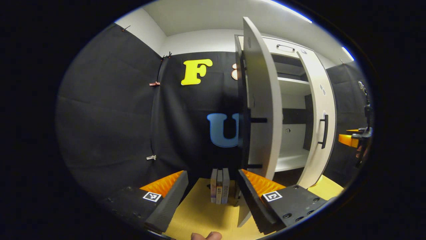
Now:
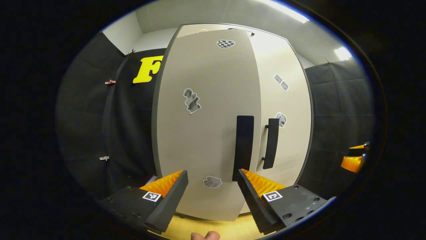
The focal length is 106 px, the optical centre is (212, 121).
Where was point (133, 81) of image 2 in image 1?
[182, 83]
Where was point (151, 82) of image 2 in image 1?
[201, 84]
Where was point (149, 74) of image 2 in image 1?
[197, 76]
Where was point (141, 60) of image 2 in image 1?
[184, 63]
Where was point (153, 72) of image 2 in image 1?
[201, 75]
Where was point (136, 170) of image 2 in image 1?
[185, 167]
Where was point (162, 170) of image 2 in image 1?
[251, 156]
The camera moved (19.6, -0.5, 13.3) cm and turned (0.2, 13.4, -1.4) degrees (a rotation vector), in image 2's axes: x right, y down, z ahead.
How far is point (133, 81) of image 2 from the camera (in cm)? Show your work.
Same point in image 1: (182, 83)
Lens distortion: too large to triangulate
Depth: about 64.5 cm
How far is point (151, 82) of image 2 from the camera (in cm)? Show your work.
Same point in image 1: (201, 84)
Lens distortion: too large to triangulate
Depth: about 69.4 cm
